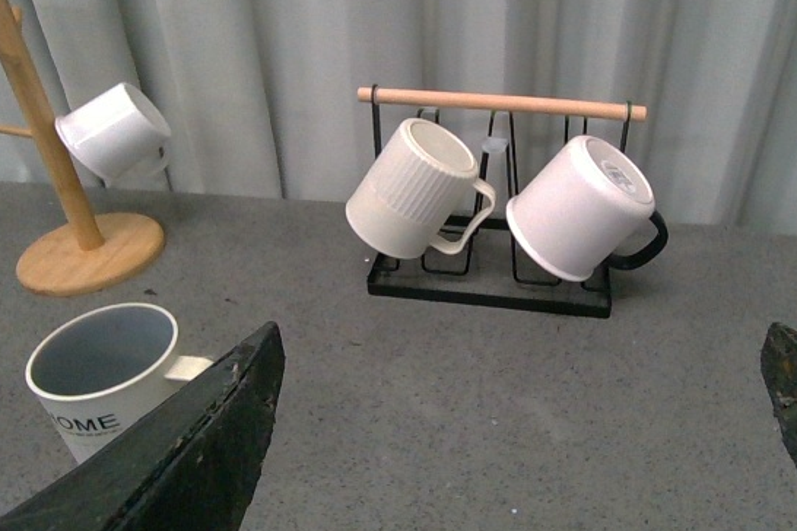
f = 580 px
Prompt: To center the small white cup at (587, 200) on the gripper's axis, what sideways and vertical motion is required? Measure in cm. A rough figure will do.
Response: Move the gripper 8 centimeters to the right and 15 centimeters down.

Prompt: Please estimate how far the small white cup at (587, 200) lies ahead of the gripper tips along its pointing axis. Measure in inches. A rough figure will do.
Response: About 12 inches, forward only.

